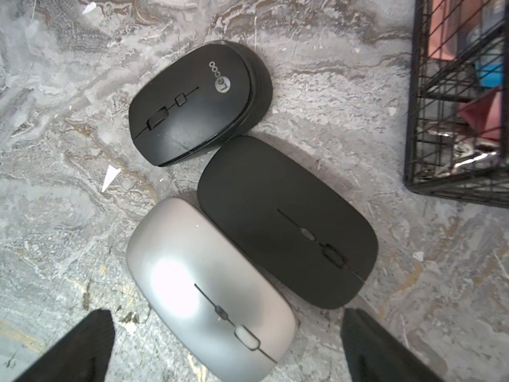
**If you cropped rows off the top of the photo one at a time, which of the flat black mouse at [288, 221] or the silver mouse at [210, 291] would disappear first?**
the flat black mouse

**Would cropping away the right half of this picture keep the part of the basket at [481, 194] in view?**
no

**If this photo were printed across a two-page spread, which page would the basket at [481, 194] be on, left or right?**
right

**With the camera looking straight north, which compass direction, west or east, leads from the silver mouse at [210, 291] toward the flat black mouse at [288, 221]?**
east

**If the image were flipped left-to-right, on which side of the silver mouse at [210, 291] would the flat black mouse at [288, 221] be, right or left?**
left

